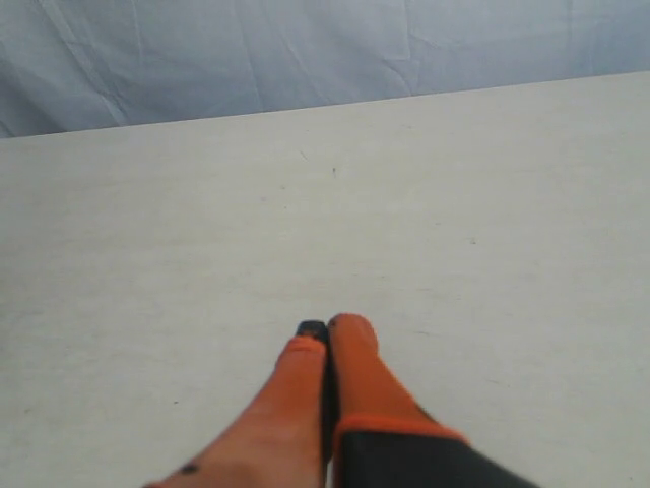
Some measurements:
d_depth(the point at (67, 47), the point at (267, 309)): 16.1 inches
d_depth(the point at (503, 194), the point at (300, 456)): 14.7 inches
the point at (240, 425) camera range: 2.9 inches
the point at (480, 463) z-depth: 2.6 inches
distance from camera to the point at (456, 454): 2.6 inches
